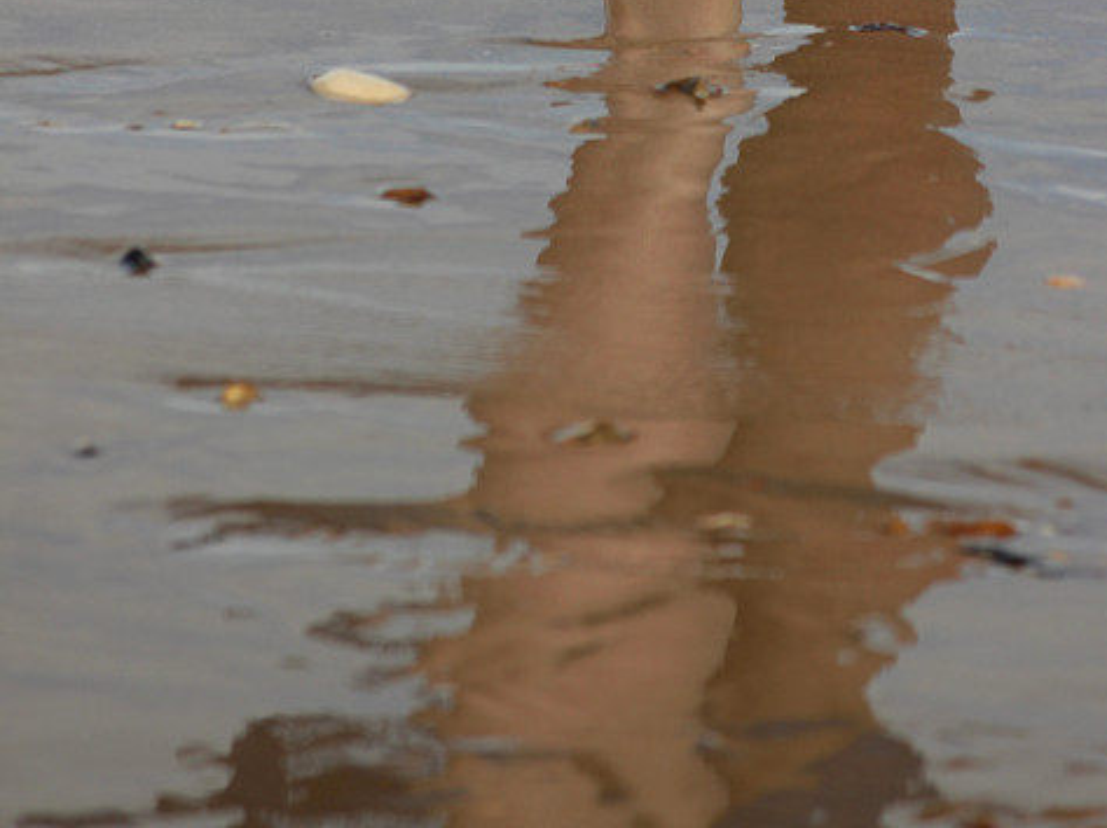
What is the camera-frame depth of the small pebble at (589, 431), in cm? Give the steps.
Edge pixels: (552, 436), (634, 435)
Actual size across the line of sight ≈ 3.4 cm
Apparent size = √((634 - 552)² + (436 - 435)²) = 82 px
Focal length ≈ 13070 px
Depth = focal length × actual size / apparent size = 13070 × 3.4 / 82 = 541.9 cm
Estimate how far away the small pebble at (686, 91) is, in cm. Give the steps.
Edge pixels: (662, 83), (719, 99)
Actual size across the line of sight ≈ 2.6 cm
Apparent size = √((719 - 662)² + (99 - 83)²) = 59 px
Depth = focal length × actual size / apparent size = 13070 × 2.6 / 59 = 576.0 cm
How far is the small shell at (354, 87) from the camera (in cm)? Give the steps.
Edge pixels: (311, 80), (409, 96)
Actual size across the line of sight ≈ 4.3 cm
Apparent size = √((409 - 311)² + (96 - 80)²) = 99 px
Depth = focal length × actual size / apparent size = 13070 × 4.3 / 99 = 567.7 cm
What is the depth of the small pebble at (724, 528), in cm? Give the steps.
Edge pixels: (698, 523), (752, 527)
Actual size across the line of sight ≈ 2.2 cm
Apparent size = √((752 - 698)² + (527 - 523)²) = 54 px
Depth = focal length × actual size / apparent size = 13070 × 2.2 / 54 = 532.5 cm
